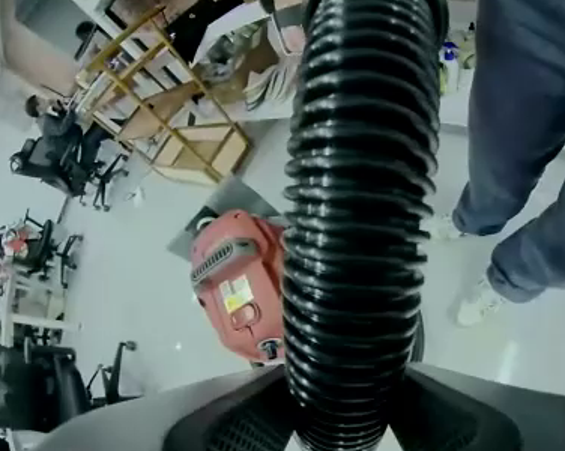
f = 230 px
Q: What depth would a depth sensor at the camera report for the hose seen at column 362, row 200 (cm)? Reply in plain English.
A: Depth: 5.6 centimeters.
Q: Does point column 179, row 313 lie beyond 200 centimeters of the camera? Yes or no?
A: No.
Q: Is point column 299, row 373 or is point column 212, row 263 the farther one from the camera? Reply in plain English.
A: My answer is point column 212, row 263.
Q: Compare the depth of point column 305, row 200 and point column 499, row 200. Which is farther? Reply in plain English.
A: point column 499, row 200
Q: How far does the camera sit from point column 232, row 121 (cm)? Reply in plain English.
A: Looks like 107.5 centimeters.
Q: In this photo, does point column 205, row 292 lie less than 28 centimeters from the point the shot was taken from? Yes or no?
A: No.
